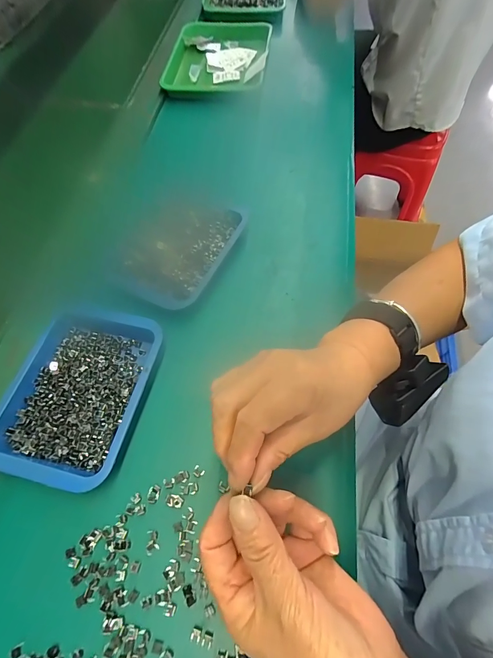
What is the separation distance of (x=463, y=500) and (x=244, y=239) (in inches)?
13.04

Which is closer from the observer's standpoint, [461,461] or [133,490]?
[461,461]

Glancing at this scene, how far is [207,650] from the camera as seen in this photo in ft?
0.760

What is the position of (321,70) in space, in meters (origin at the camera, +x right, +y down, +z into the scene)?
(0.133, -0.463, 0.603)

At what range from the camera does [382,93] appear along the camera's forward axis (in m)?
0.835

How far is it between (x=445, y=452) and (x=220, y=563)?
17.2 cm

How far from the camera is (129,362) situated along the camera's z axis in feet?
1.080

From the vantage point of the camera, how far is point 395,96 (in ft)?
2.654

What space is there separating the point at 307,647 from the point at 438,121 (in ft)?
3.449

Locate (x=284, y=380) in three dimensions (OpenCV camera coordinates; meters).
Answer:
(0.021, 0.029, 0.194)

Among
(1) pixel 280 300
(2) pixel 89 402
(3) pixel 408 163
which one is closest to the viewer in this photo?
(2) pixel 89 402

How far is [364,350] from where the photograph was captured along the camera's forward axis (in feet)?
0.832

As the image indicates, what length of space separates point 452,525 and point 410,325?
0.141 m

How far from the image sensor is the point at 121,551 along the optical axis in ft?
0.850

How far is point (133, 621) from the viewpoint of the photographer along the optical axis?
239 mm

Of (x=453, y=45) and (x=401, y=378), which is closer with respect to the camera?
(x=401, y=378)

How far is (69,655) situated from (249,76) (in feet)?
2.364

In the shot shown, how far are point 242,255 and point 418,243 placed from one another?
2.679 feet

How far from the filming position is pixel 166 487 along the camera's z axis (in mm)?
279

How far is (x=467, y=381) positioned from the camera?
0.243 m

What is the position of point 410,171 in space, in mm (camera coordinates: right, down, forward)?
(507, -489, 1049)

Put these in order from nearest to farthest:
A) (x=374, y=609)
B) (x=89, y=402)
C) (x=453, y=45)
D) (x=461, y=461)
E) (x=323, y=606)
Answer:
(x=323, y=606), (x=374, y=609), (x=461, y=461), (x=89, y=402), (x=453, y=45)

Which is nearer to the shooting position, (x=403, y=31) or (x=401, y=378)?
(x=401, y=378)
